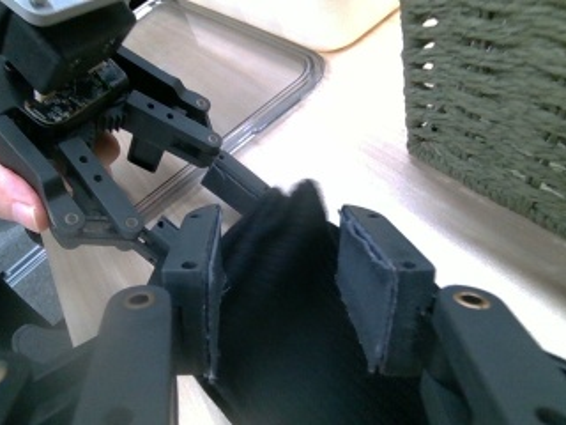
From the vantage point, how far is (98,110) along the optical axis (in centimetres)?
16.7

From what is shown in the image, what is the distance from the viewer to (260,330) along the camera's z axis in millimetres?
161

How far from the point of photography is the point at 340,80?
0.847ft

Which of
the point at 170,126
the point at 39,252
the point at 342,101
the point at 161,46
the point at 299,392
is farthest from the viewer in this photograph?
the point at 39,252

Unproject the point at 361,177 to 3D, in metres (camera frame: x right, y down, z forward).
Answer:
(0.041, -0.018, 0.206)

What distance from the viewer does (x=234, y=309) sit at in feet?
0.56

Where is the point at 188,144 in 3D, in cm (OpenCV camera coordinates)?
(-4.8, -3.4, 19.0)

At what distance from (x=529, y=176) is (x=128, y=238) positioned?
0.511ft

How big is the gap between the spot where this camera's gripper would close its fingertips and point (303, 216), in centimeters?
8.2

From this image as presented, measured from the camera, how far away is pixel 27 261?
4.020 feet

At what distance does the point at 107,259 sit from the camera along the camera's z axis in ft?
0.74

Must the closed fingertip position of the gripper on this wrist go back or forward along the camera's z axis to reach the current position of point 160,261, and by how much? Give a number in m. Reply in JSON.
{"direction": "forward", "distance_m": 0.046}

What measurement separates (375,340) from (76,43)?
0.14 meters

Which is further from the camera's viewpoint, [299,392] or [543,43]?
[299,392]

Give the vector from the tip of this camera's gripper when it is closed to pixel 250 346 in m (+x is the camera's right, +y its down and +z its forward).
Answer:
(-0.012, 0.050, 0.047)

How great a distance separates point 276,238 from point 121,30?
0.363ft

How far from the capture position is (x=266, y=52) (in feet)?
1.00

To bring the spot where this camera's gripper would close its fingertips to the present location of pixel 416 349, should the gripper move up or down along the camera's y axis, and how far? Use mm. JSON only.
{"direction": "down", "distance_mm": 19}

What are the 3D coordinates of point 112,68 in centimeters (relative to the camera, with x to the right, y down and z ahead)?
(-8.0, -6.8, 17.2)

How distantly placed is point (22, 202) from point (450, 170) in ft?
0.61

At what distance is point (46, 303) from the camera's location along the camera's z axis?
1.09 metres

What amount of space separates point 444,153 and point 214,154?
0.352ft

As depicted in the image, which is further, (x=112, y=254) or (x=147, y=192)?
(x=147, y=192)

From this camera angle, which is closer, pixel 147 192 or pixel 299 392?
pixel 299 392

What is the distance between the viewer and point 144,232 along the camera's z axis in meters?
0.15

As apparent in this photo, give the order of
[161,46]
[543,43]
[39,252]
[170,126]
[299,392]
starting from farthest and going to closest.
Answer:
1. [39,252]
2. [161,46]
3. [170,126]
4. [299,392]
5. [543,43]

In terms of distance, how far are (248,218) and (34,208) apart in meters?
0.10
